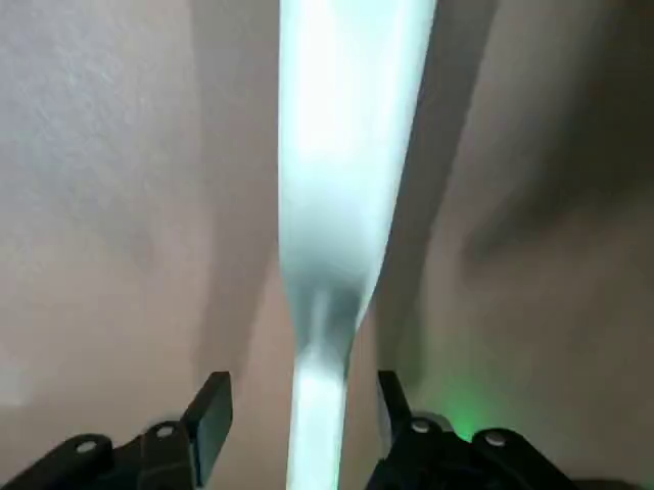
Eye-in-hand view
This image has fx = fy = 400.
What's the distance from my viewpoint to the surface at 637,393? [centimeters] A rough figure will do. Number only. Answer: 27
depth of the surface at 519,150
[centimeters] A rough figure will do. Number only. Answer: 17
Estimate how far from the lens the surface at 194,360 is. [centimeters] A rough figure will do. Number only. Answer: 25
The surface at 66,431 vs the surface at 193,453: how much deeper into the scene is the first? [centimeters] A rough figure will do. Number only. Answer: 18
